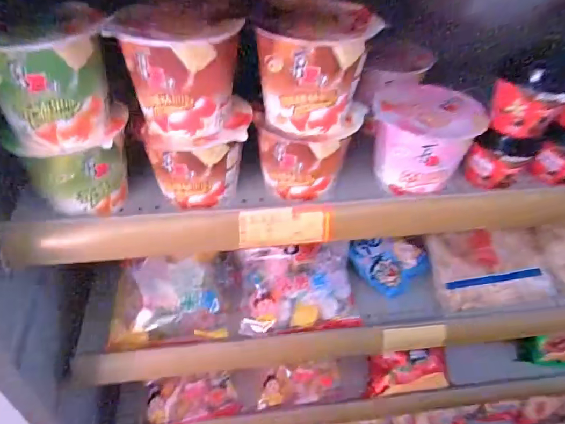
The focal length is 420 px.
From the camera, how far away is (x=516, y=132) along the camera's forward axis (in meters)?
0.408

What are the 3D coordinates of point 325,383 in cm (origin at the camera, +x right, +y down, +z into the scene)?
(7.6, 30.8, 77.3)

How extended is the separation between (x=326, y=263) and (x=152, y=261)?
0.764 feet

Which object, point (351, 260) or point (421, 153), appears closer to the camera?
point (421, 153)

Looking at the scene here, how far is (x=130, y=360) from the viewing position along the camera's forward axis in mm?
673

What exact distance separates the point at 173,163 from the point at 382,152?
7.97 inches

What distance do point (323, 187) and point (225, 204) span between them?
9.7 cm

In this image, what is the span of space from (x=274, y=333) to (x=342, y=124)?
1.064 ft

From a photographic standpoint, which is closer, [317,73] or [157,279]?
[317,73]

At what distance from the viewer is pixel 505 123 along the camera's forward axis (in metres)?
0.409

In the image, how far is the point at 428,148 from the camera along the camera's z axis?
1.253 ft

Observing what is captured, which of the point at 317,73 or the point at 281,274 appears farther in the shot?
the point at 281,274

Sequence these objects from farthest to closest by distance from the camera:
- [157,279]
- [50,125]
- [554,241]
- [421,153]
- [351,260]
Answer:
1. [554,241]
2. [351,260]
3. [157,279]
4. [421,153]
5. [50,125]

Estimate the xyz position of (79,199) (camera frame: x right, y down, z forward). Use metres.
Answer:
(-0.180, -0.011, 0.371)

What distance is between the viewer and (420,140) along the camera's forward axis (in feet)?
1.250

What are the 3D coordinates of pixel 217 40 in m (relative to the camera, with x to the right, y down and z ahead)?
(-0.049, -0.128, 0.312)

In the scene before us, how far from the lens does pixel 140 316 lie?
0.546 m

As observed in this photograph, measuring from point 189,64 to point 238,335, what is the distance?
0.387 metres

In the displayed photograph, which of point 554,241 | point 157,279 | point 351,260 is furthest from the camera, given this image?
point 554,241

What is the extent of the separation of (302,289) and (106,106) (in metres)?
0.336

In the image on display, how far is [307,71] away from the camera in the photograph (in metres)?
0.321

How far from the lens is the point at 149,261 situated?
1.780ft

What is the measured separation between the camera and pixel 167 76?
1.021 ft
